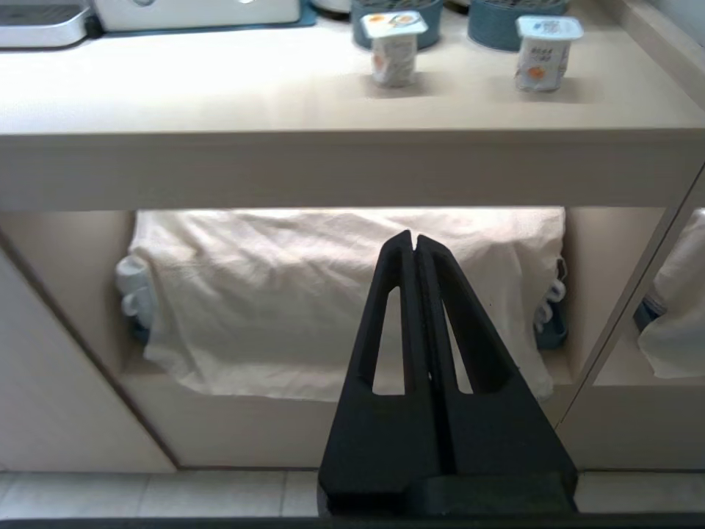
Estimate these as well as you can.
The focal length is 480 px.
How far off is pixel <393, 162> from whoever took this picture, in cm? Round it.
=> Estimated at 51 cm.
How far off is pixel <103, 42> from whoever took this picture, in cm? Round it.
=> Estimated at 68 cm.
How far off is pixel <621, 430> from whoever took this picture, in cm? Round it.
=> Estimated at 93 cm.
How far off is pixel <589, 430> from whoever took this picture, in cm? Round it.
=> Estimated at 94 cm.
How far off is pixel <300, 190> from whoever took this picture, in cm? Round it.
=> Estimated at 54 cm.
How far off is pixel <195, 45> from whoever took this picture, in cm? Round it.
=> Estimated at 66 cm.
